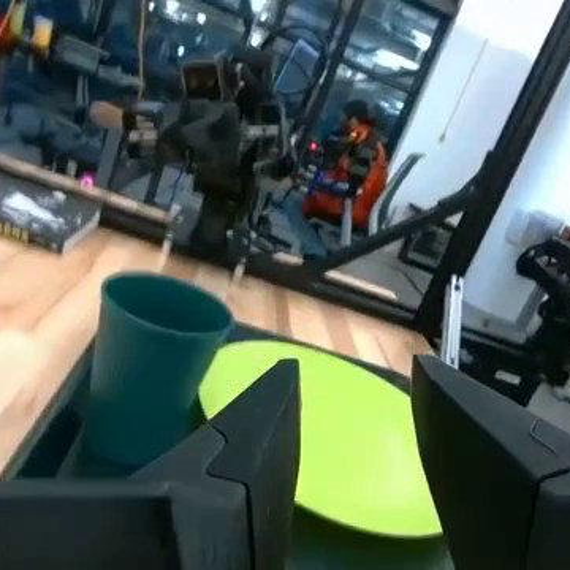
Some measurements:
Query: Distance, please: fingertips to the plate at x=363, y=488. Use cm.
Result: 31.3
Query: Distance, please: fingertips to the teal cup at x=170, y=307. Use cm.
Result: 25.8
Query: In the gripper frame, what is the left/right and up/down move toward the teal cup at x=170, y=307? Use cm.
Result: 10.3 to the left; 7.4 down
